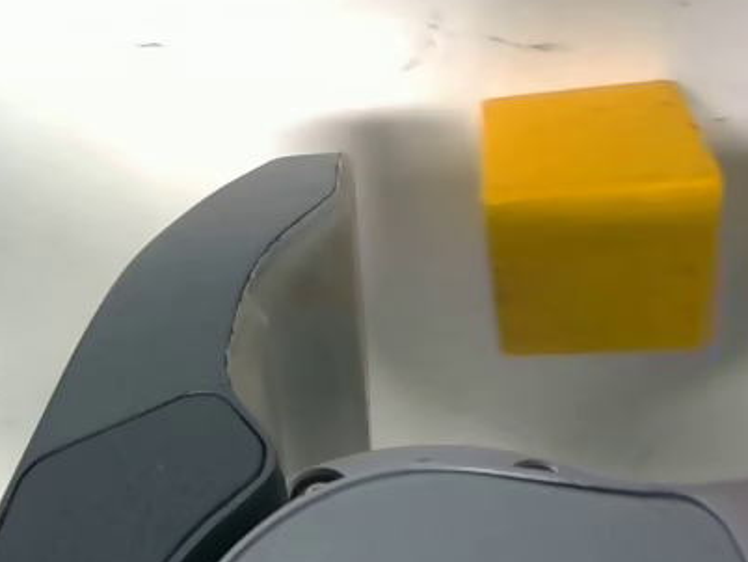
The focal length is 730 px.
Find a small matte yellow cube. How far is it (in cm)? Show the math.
Pixel: (600, 175)
Edge pixels: (488, 222), (718, 213)
Size in the image = sqrt((718 - 488)^2 + (222 - 213)^2) = 230 px
Real size: about 3.6 cm
Distance from the camera = focal length * real size / size in the image = 730 * 3.6 / 230 = 11.4 cm
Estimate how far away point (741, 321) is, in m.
0.185
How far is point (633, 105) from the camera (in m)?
0.142
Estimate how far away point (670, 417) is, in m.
0.208
